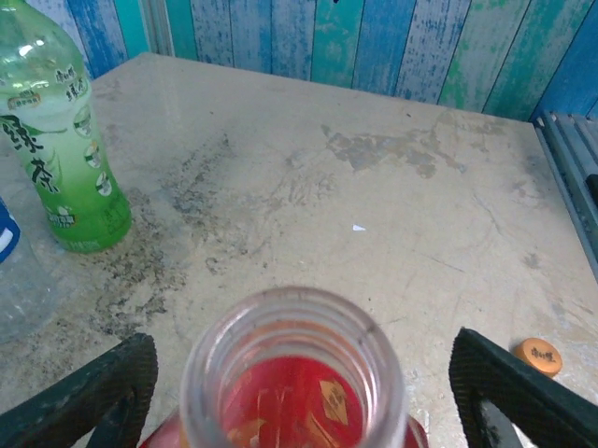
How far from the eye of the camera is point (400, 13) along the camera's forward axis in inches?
23.29

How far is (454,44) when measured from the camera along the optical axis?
0.60 meters

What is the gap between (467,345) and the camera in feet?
0.28

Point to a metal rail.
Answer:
(570,159)

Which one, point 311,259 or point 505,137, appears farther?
point 505,137

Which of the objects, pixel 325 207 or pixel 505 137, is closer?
pixel 325 207

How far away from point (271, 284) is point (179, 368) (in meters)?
0.10

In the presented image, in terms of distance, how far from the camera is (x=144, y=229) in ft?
1.17

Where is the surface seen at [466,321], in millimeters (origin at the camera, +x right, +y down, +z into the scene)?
(140, 82, 306)

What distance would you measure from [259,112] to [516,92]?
1.459 feet

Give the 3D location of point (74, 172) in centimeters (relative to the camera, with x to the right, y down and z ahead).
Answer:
(-17.2, -4.0, 27.5)

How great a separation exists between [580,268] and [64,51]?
0.48 meters

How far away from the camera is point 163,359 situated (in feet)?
0.86

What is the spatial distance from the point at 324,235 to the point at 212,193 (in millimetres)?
134

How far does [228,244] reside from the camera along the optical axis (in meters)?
0.35

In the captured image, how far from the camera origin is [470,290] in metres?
0.33

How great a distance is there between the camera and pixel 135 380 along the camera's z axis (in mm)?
85

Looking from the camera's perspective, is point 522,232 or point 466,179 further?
point 466,179

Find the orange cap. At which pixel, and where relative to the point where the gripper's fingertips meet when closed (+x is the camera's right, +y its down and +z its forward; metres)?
[537, 355], offset (0.179, 0.066, 0.178)
